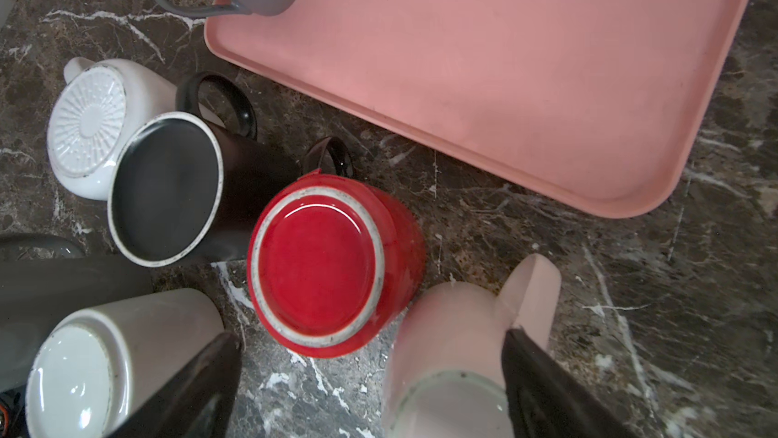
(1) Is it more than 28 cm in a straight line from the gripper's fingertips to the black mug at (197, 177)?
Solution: nope
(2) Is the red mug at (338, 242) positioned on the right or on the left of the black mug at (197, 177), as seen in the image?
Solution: right
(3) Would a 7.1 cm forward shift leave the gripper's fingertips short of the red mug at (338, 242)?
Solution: nope
